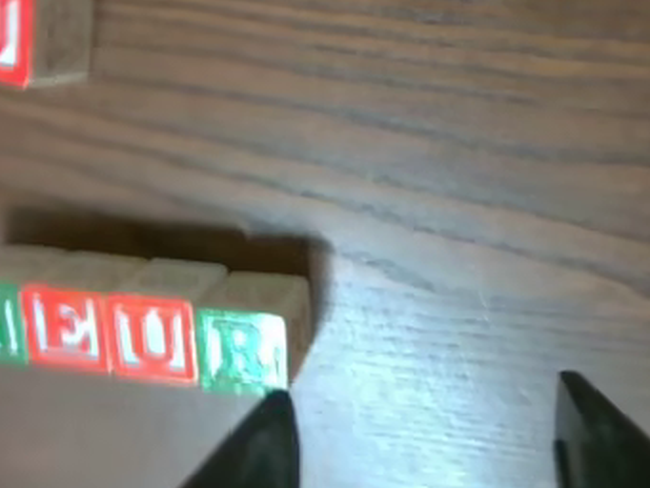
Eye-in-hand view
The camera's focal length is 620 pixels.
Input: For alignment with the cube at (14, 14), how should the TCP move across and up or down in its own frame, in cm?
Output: The gripper should go 11.3cm to the left and 4.8cm up.
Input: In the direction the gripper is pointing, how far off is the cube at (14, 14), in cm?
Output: Around 10.9cm to go.
